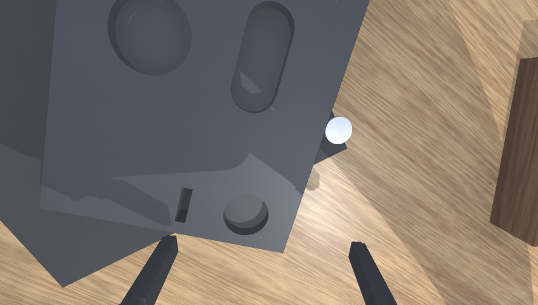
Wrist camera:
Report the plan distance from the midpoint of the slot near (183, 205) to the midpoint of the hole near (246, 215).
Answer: Approx. 4.2 centimeters
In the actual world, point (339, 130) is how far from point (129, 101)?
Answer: Approx. 13.7 centimeters
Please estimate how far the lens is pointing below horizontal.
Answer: Approx. 74 degrees
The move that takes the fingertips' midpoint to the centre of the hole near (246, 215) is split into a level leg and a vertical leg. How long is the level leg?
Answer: Approx. 1.4 centimeters
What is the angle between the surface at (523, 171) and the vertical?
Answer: Approx. 0 degrees
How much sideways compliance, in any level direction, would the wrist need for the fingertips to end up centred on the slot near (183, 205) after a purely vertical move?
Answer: Approx. 5.5 centimeters
